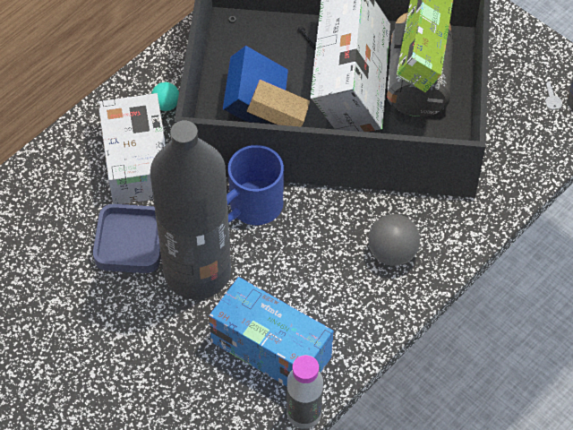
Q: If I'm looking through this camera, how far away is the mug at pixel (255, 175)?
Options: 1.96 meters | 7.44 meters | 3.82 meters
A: 1.96 meters
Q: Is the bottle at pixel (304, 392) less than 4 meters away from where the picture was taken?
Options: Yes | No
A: Yes
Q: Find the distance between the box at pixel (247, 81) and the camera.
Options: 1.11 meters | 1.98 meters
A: 1.98 meters
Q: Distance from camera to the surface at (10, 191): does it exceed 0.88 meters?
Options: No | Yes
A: Yes
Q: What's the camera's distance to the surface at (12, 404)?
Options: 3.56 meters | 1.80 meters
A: 1.80 meters
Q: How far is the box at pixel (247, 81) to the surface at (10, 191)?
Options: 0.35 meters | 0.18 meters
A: 0.35 meters
